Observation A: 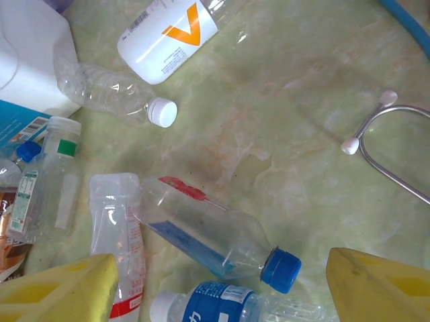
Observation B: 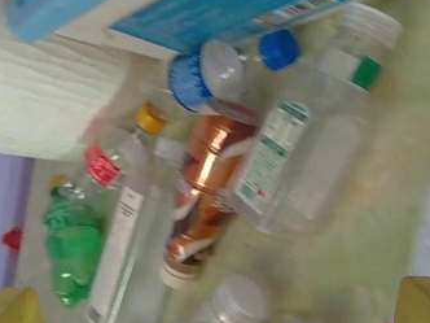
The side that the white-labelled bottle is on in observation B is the right.
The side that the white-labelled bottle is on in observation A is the left.
